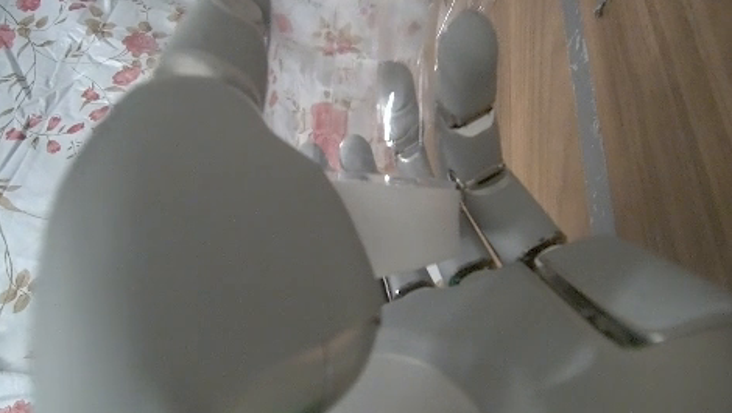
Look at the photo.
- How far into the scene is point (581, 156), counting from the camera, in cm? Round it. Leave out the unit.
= 24
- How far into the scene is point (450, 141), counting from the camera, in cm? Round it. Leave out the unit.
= 11
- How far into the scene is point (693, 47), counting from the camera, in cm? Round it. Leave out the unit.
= 17
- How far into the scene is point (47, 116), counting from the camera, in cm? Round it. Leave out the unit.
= 50
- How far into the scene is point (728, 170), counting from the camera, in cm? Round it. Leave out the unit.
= 15
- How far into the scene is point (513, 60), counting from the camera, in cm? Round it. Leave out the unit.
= 38
